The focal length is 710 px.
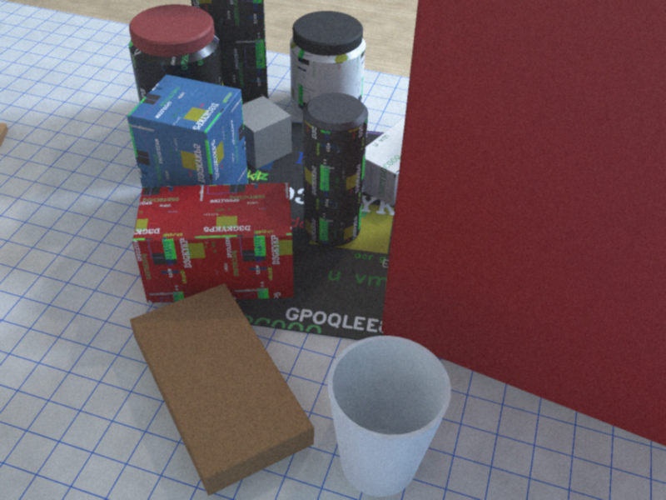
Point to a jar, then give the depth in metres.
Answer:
[325,57], 0.735 metres

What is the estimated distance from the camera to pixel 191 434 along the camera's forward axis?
1.573 ft

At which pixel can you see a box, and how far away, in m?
(215,241), 0.548 m

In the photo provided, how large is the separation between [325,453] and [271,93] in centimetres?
47.0

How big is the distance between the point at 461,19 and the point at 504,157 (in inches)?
3.36

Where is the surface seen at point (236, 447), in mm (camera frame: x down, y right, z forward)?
(132, -65, 473)

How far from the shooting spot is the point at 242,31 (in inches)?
27.45

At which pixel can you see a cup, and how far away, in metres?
(389, 404), 0.494 metres

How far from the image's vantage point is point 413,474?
471mm

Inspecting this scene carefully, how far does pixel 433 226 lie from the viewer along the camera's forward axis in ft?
1.554

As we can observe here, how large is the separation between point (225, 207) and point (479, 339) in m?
0.226

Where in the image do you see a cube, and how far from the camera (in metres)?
(265, 132), 0.703 metres

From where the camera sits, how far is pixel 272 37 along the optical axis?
222.1 centimetres

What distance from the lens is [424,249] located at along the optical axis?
0.491m

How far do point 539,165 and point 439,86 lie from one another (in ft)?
0.241

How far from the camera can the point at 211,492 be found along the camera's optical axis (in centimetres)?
47.1

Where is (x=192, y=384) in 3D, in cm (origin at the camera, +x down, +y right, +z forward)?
(9.7, -10.1, 50.8)

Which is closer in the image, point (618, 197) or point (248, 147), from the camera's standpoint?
point (618, 197)

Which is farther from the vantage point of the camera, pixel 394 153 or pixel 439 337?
pixel 394 153

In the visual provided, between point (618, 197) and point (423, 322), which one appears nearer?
point (618, 197)

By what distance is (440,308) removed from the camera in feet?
1.713
